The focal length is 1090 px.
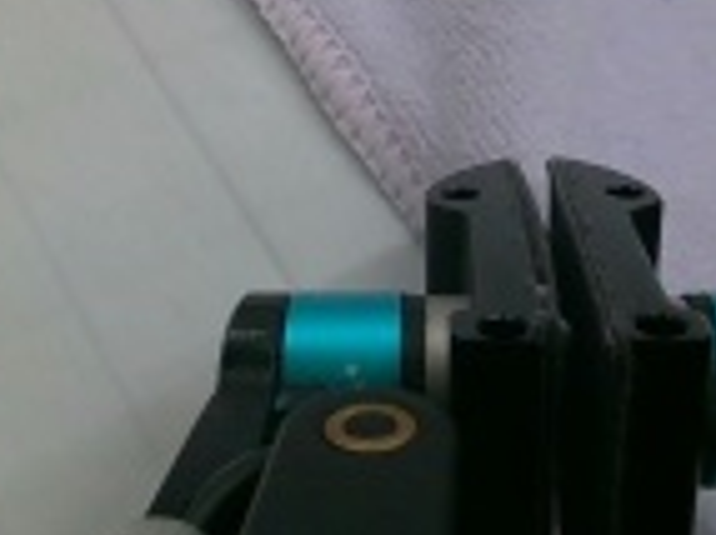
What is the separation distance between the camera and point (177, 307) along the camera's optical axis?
0.113 m

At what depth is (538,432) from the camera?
0.252 feet

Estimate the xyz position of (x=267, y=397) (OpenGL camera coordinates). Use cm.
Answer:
(-0.6, -0.9, -8.0)

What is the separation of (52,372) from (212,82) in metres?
0.039

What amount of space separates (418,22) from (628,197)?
0.173ft

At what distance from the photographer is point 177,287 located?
0.114 m

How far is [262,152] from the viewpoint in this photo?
4.85 inches

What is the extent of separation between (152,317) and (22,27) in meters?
0.041

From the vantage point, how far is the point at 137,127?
123mm

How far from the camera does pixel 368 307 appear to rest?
0.084 m

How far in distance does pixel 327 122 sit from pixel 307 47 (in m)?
0.011

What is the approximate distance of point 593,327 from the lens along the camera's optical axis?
0.258 ft

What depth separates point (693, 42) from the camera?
5.55 inches

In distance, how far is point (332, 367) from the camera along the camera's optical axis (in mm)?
82

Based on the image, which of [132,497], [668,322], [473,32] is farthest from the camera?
[473,32]

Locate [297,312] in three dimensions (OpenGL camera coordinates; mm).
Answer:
(-4, -3, -84)

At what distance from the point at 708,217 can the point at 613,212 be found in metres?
0.040

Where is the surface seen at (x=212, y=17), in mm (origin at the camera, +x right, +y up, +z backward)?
(-18, 31, -133)

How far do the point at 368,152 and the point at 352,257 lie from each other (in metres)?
0.014

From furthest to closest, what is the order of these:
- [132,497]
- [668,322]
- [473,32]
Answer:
[473,32] → [132,497] → [668,322]

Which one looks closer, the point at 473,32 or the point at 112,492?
the point at 112,492

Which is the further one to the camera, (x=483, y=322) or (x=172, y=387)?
(x=172, y=387)
